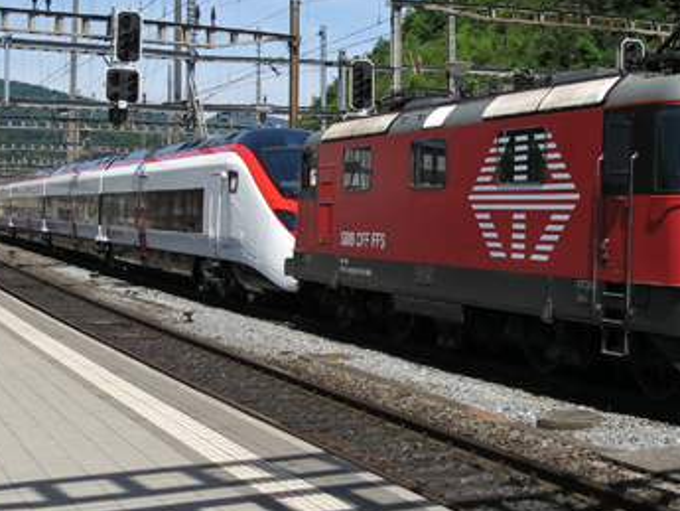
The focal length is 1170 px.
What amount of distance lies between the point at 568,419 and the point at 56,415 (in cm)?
475

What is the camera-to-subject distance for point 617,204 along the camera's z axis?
36.6 ft

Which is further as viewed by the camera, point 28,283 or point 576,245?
point 28,283

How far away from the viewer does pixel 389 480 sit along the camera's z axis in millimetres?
8401

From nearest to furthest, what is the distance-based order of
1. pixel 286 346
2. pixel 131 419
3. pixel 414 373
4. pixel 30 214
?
pixel 131 419
pixel 414 373
pixel 286 346
pixel 30 214

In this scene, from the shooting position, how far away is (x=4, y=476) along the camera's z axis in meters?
8.40

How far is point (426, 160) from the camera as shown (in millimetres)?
14936

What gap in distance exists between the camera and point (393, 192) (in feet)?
52.4

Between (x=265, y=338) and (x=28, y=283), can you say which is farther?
(x=28, y=283)

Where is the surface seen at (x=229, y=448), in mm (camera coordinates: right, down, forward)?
(-875, 1539, 9410)

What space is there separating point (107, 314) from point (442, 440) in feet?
42.1

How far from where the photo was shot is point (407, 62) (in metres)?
73.7

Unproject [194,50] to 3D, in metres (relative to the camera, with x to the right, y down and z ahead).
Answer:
(-4.28, -6.04, 34.66)

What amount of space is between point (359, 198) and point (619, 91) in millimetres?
6392

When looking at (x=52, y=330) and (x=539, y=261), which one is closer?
(x=539, y=261)

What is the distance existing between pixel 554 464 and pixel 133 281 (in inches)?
929

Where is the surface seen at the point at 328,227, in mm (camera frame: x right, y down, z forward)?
(-179, -430, 18200)

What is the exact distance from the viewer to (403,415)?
35.9 feet

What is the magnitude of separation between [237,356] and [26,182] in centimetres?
3539

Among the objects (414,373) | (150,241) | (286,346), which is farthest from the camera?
(150,241)

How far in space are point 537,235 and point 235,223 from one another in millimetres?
10329

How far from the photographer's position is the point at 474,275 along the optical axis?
13853 mm

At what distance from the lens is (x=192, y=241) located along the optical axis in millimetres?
24586
